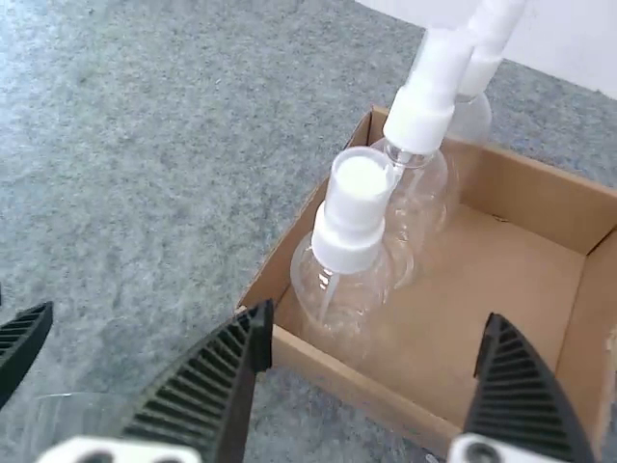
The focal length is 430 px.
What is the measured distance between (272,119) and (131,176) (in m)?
0.109

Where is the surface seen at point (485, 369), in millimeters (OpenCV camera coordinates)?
(39, 32, 102)

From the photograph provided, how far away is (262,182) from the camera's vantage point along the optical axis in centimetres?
29.8

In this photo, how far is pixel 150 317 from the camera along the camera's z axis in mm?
247

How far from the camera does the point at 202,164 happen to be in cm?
30.5

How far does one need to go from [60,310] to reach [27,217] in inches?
2.96

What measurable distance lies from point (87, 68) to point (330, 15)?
0.695ft

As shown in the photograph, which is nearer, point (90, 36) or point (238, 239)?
point (238, 239)

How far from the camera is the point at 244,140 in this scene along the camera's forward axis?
317 mm

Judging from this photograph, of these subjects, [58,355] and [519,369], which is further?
[58,355]

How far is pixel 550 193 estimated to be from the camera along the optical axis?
247mm

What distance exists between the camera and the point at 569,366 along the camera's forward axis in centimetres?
21.9

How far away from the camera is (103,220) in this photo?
28.0 cm

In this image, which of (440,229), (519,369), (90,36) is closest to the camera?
(519,369)

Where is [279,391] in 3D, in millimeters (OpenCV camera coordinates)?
(-20, 83, 228)

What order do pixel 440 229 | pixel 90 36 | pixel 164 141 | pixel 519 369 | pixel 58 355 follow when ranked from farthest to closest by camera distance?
pixel 90 36 > pixel 164 141 > pixel 440 229 > pixel 58 355 > pixel 519 369

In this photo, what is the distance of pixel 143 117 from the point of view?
328 millimetres

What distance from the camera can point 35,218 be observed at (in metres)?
0.282

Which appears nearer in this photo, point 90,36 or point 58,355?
point 58,355

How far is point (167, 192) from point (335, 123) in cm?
13.2

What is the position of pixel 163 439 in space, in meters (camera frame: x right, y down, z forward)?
(-0.027, 0.037, 0.078)

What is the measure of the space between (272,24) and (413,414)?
342mm

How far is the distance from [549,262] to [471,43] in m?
0.169
